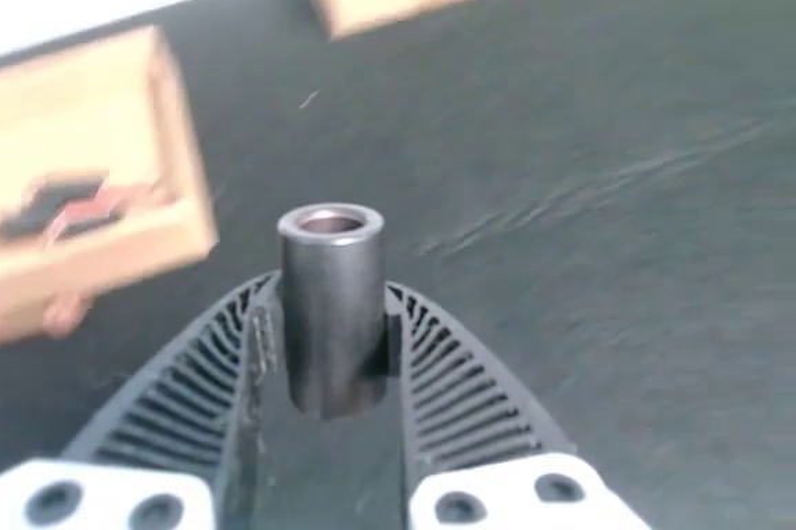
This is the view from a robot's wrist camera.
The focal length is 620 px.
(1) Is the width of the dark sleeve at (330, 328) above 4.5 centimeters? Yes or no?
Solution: no
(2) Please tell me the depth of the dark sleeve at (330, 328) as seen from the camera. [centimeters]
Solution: 11.2 centimeters from the camera.
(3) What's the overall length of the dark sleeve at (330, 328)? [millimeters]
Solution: 41 millimeters.
